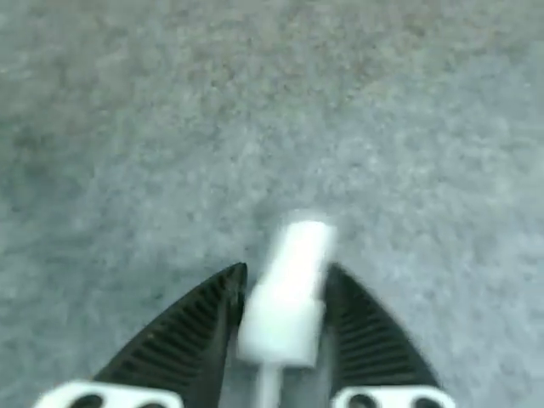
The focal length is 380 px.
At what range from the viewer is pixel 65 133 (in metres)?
0.14

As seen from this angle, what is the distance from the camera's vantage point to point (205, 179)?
0.14 metres

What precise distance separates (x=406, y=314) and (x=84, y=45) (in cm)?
15.8

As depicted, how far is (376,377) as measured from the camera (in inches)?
3.24

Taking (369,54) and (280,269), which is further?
(369,54)

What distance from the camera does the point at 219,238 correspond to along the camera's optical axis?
12.8cm

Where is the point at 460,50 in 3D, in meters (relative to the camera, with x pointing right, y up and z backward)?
(0.070, 0.060, -0.151)

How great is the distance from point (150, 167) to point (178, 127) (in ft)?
0.06

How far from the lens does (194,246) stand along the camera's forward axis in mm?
128

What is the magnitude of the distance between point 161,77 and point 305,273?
0.311 ft

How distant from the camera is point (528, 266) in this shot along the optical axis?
0.12 m

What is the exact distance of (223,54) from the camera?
15.2 centimetres

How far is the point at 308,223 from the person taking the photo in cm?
12.9

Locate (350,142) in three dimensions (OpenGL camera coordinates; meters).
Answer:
(0.025, 0.022, -0.139)

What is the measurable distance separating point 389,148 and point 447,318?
6.0cm

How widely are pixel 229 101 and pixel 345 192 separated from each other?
56 millimetres

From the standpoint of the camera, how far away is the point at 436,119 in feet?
0.46

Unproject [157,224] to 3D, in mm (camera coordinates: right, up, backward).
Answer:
(-42, -7, -130)

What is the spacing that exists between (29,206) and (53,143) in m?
0.03

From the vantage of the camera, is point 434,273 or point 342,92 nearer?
point 434,273

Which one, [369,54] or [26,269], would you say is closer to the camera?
[26,269]
